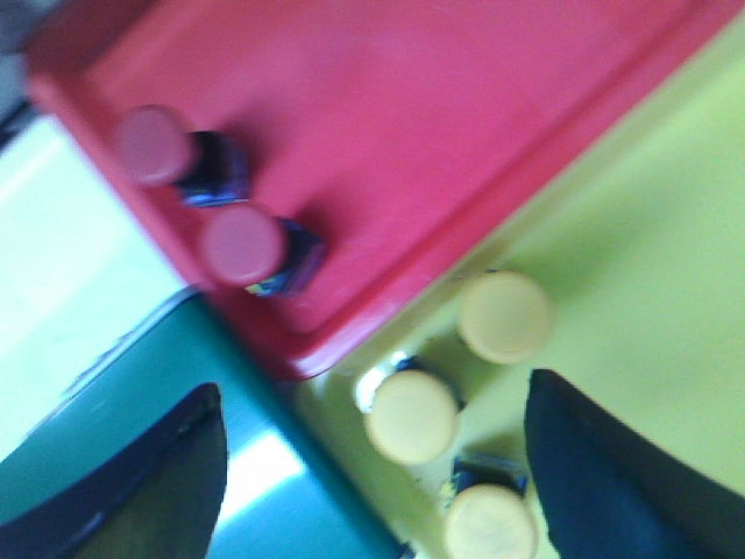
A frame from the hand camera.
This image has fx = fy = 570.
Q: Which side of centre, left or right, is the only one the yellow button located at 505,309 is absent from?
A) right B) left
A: B)
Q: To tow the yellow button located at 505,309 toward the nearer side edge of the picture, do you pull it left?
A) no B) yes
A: A)
